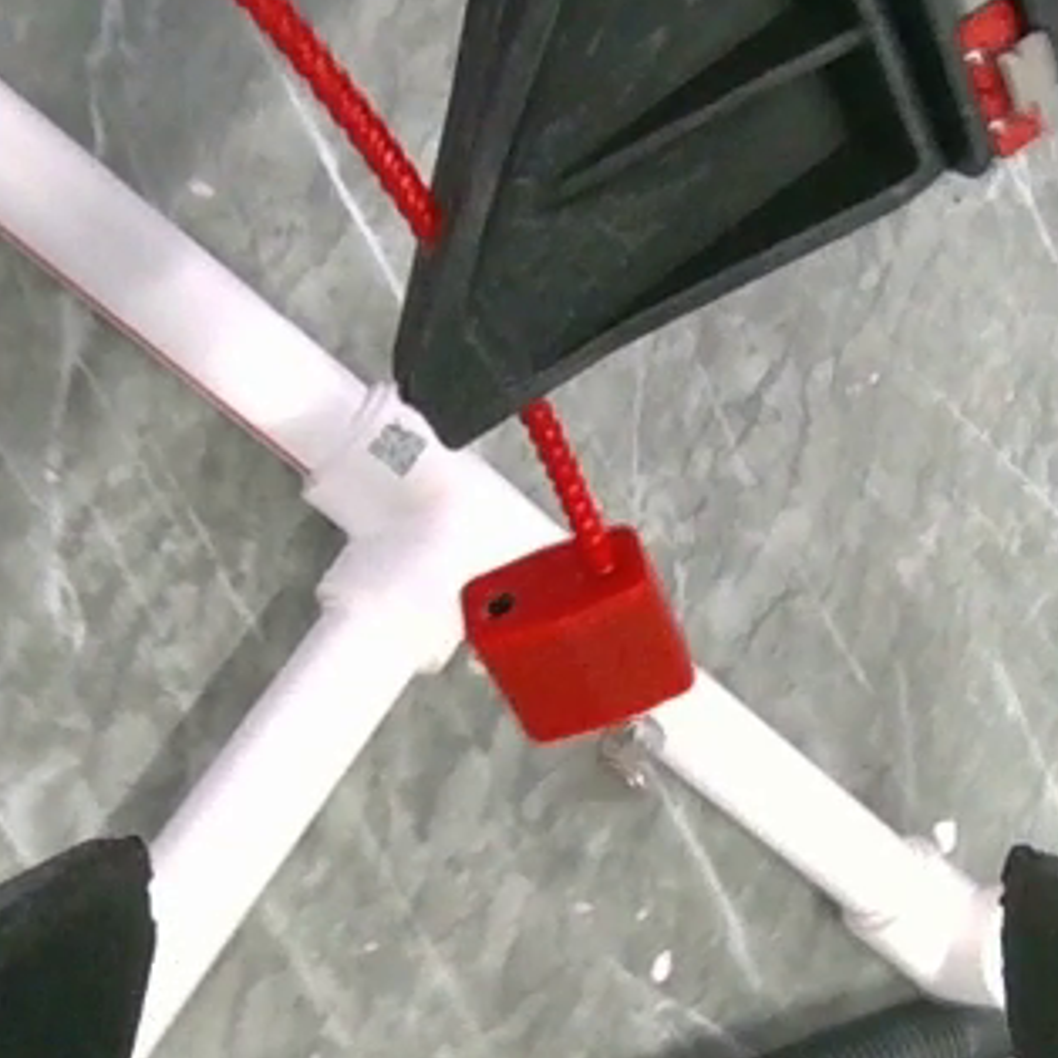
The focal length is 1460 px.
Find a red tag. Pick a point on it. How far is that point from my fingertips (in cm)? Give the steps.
Where the fingertips would meet: pixel (573, 874), depth ~ 14.9 cm
Red tag: pixel (571, 628), depth ~ 24.4 cm
Forward = object depth - fingertip depth = 24.4 - 14.9 = 9.5 cm
Right of the fingertips ~ -0.4 cm
Down from the fingertips ~ -3.0 cm
Total distance = sqrt(forward**2 + right**2 + down**2) = sqrt(9.5**2 + (-0.4)**2 + (-3.0)**2) = 10.0 cm
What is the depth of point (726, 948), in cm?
40.1
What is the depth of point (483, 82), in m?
0.196
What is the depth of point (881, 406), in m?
0.444
